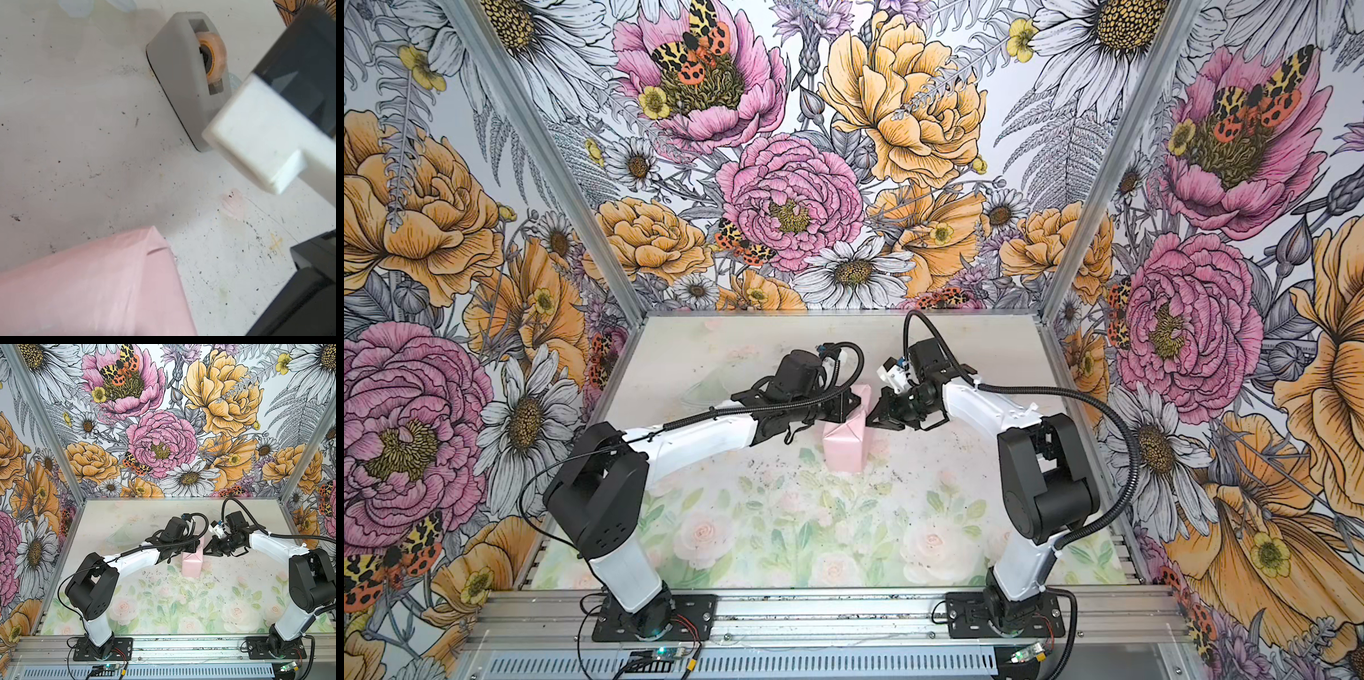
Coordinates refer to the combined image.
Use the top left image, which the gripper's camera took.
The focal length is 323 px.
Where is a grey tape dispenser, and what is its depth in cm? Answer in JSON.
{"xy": [186, 75], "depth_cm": 30.5}
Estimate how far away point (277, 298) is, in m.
0.13
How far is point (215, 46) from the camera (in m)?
0.29
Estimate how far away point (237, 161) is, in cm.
10.2
